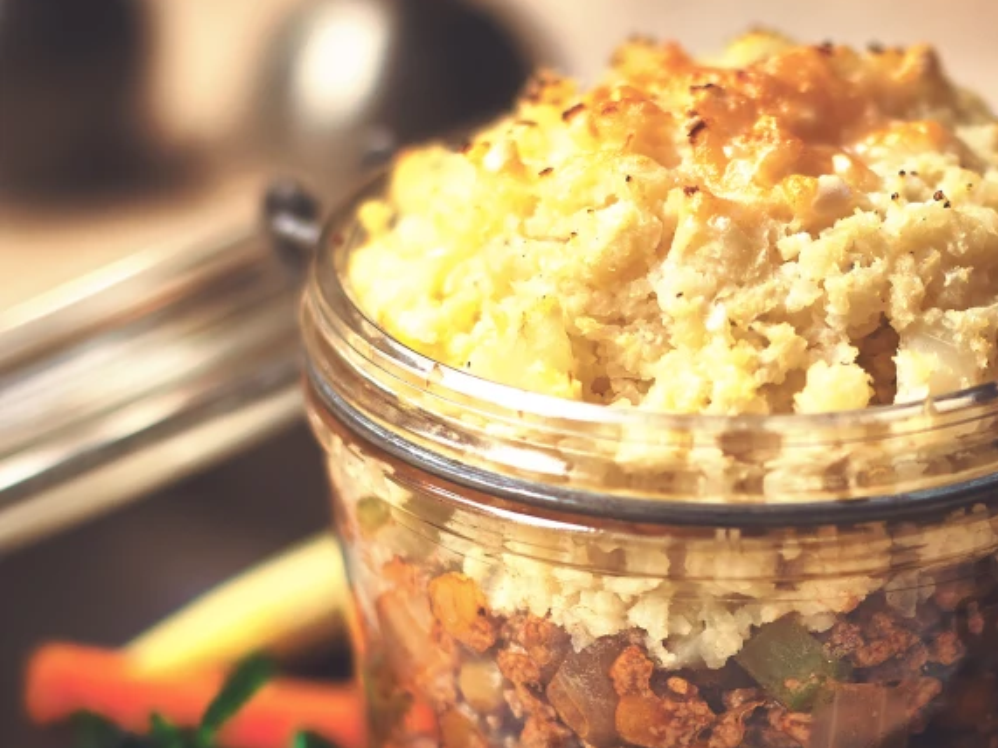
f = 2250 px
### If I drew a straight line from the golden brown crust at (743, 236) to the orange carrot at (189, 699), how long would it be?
about 121 mm

